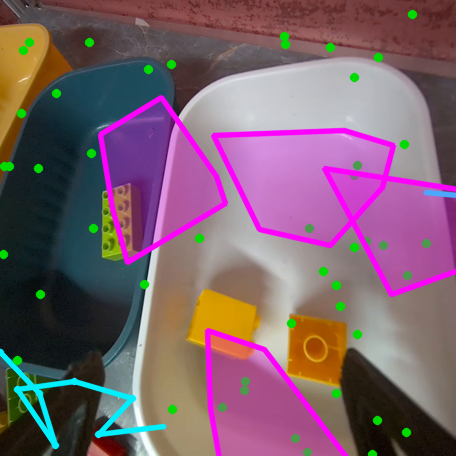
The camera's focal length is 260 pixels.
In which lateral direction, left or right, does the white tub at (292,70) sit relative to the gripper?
Right
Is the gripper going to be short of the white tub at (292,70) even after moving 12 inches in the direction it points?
No
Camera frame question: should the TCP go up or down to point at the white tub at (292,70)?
Up
